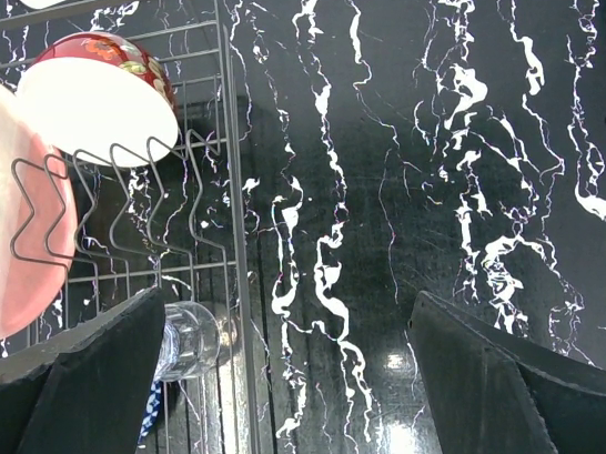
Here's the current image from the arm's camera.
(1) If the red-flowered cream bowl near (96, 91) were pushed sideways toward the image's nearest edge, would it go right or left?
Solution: left
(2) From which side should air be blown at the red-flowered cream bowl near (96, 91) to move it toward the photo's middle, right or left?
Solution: left
